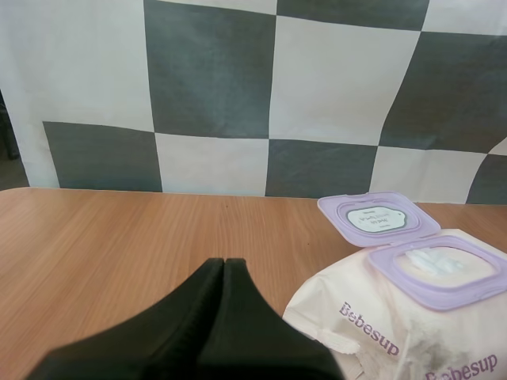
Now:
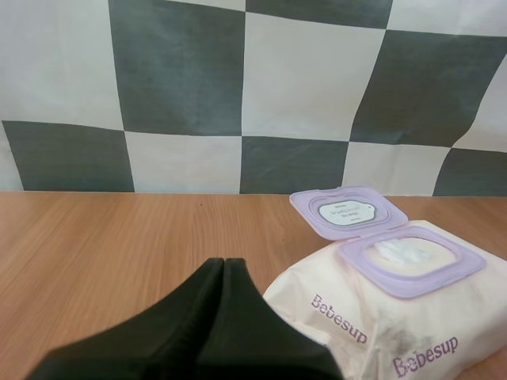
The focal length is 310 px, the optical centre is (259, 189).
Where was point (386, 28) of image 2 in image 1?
[422, 29]
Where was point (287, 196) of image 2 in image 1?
[315, 201]
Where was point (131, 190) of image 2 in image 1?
[160, 190]
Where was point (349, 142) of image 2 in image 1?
[378, 146]
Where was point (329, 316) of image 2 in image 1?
[358, 325]
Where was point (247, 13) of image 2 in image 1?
[278, 17]
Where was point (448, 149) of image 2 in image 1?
[484, 155]
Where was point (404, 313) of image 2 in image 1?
[438, 325]
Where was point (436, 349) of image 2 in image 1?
[473, 366]
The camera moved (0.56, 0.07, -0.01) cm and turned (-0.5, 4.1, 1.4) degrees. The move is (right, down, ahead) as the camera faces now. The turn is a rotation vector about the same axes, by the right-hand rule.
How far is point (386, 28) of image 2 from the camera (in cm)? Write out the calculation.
In image 1: (422, 29)
Lens distortion: small
With the camera's turn undone = (422, 29) rotated by (0.5, -4.1, -1.4) degrees = (392, 27)
Parallax in x = 392 - 386 = 6 px, too small to triangulate
Depth ≈ 33.4 cm
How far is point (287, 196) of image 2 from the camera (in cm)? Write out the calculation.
In image 1: (315, 201)
Lens distortion: small
With the camera's turn undone = (315, 201) rotated by (0.5, -4.1, -1.4) degrees = (293, 197)
Parallax in x = 293 - 287 = 6 px, too small to triangulate
Depth ≈ 46.1 cm
